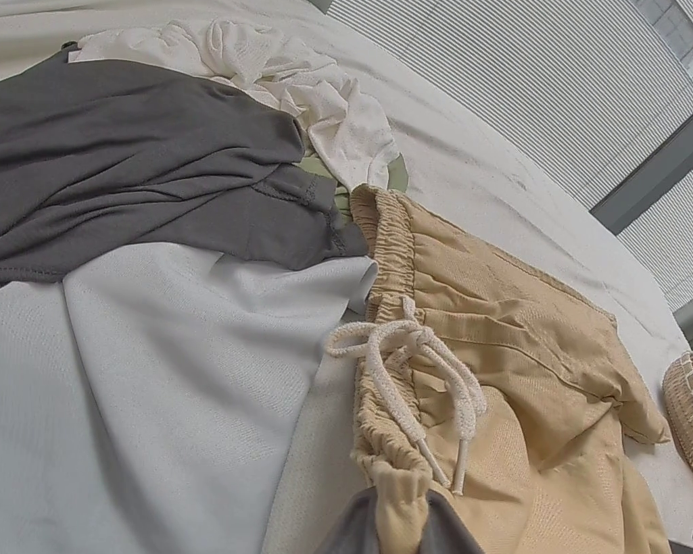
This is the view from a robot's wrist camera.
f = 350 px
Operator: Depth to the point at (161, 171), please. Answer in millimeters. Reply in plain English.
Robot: Around 171 mm.
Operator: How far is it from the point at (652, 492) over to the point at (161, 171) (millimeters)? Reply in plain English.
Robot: Around 550 mm.
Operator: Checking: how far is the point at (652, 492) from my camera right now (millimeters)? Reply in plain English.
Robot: I'd say 266 mm.
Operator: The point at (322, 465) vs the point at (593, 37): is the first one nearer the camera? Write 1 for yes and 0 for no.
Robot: 1
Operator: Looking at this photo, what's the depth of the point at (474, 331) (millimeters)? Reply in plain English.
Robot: 186 mm, roughly.
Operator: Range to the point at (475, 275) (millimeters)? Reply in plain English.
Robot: I'd estimate 224 mm.
